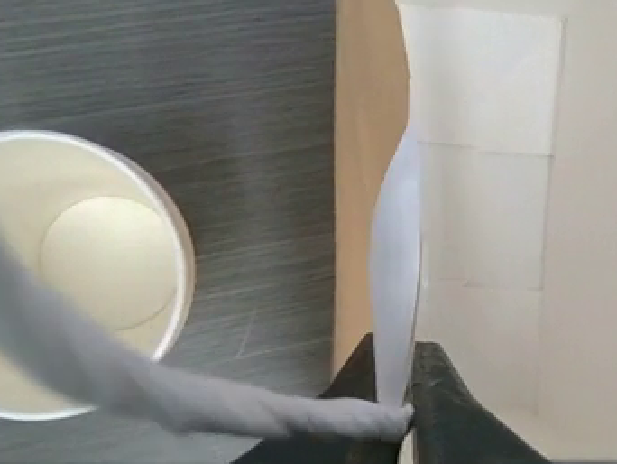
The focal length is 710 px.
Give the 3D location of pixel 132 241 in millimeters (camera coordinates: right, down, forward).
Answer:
(-81, 5, 345)

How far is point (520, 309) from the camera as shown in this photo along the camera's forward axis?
35.8 centimetres

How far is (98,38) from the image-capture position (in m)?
0.354

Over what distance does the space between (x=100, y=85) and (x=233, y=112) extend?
6.2 centimetres

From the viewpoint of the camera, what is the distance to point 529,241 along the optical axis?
1.175 feet

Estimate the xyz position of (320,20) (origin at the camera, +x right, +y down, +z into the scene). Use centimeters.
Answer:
(0.7, -10.5, 36.0)

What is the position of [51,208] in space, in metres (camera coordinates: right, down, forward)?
(-0.112, -0.010, 0.331)

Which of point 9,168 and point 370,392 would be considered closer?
point 370,392

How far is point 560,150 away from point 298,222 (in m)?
0.140

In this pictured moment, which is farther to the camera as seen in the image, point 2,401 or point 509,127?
point 509,127

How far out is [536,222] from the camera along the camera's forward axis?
358mm

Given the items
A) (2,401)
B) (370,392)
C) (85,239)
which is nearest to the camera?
(370,392)

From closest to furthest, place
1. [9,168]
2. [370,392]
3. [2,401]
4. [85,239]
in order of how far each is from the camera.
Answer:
[370,392] → [2,401] → [9,168] → [85,239]

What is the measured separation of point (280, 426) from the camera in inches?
3.70

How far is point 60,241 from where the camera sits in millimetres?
344

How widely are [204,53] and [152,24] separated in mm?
27

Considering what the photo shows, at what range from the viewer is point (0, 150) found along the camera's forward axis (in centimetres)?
23.8

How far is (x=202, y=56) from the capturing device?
35.7 cm

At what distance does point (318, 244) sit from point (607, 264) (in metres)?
0.149

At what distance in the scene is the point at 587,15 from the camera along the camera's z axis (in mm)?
346

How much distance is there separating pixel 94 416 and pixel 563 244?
249mm

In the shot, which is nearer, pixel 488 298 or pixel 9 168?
pixel 9 168

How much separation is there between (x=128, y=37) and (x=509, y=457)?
318mm
